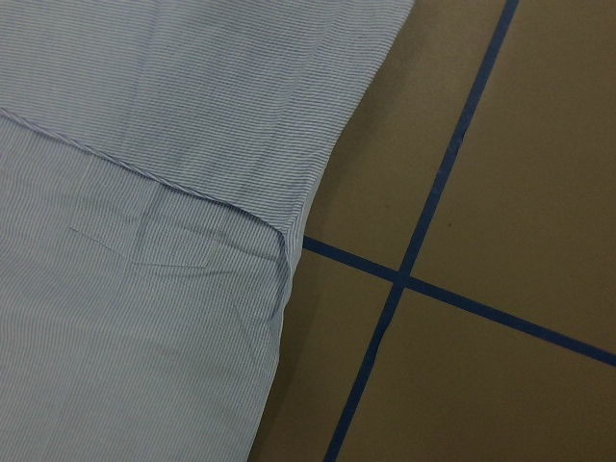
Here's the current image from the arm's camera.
measured depth of the point at x=462, y=327: 14.6 in.
range to the point at x=68, y=288: 13.6 in.
distance camera to the point at x=449, y=76: 14.5 in.
the point at x=602, y=182 z-depth: 14.8 in.
measured depth of the point at x=406, y=280: 14.5 in.
measured depth of the point at x=567, y=174: 14.8 in.
depth of the point at x=15, y=443: 13.7 in.
dist the point at x=567, y=174 to the point at x=68, y=288: 16.4 in.
